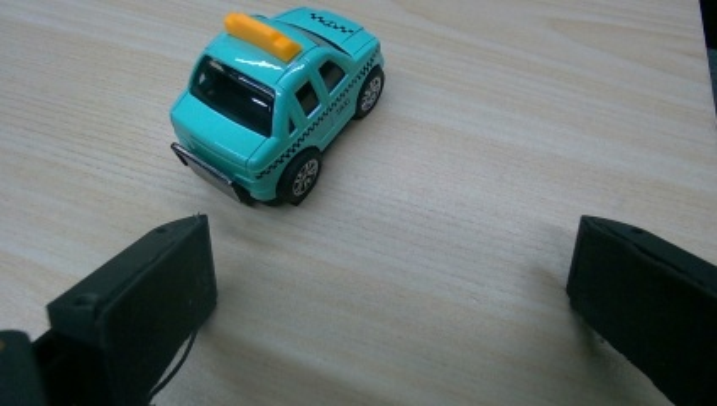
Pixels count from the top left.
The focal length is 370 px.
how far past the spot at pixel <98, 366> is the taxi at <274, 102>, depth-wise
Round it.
Around 0.04 m.

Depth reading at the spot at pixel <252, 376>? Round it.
Around 0.09 m.

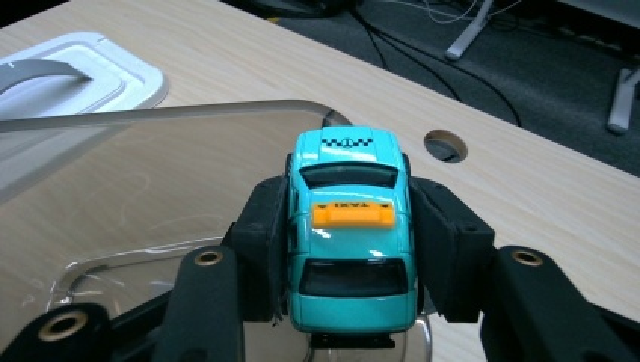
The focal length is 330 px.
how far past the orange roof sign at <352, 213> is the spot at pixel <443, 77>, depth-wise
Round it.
Around 1.42 m.

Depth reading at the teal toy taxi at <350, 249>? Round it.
Around 0.08 m.

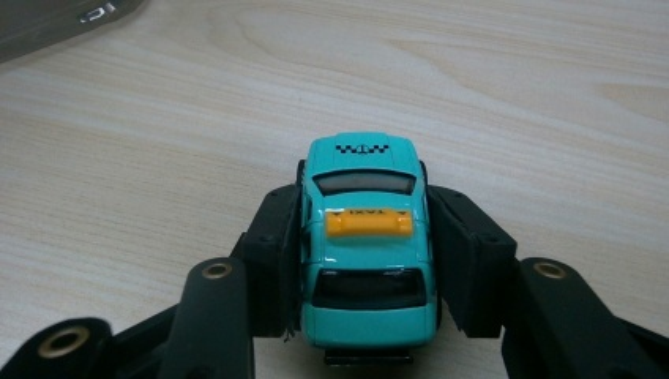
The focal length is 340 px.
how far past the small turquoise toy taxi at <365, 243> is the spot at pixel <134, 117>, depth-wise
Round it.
Around 0.06 m.

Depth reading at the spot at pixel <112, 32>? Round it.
Around 0.15 m.

